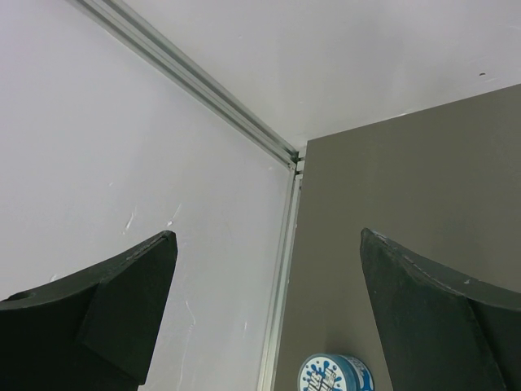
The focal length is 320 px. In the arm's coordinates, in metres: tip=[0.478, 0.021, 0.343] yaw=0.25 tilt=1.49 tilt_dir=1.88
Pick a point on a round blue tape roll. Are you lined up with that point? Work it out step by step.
Round blue tape roll: at (324, 372)
Where the gripper would land, going straight down: (438, 338)
Error right in the image ≈ -0.114 m
Error up in the image ≈ -0.033 m
Image right, in the arm's axes = (cos(yaw), sin(yaw)) = (cos(0.25), sin(0.25)) = (0.969, 0.247)
Image up, in the arm's axes = (-sin(yaw), cos(yaw)) = (-0.247, 0.969)
Move = error right · image right + error up · image up = -0.114 · (0.969, 0.247) + (-0.033) · (-0.247, 0.969) = (-0.102, -0.060) m
Target = tip + move = (0.478, 0.021) + (-0.102, -0.060) = (0.376, -0.039) m
Distance to move = √((-0.102)² + (-0.060)²) = 0.118 m
Lined up (within 0.02 m)? 0.118 ≥ 0.02, so no
